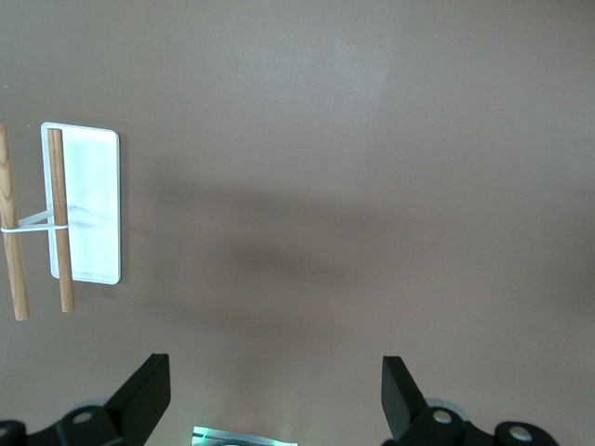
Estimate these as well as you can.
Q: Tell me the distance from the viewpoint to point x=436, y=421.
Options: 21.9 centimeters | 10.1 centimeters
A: 10.1 centimeters
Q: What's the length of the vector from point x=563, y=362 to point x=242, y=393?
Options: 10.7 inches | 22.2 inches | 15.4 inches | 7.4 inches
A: 22.2 inches
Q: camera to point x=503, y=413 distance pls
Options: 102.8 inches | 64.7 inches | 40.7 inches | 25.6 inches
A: 25.6 inches
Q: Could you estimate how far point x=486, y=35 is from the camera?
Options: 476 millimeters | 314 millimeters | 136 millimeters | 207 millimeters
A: 476 millimeters
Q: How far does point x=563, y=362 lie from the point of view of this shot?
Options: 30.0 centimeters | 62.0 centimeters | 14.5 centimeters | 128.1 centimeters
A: 62.0 centimeters
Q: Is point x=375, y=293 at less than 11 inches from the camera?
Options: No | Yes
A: No
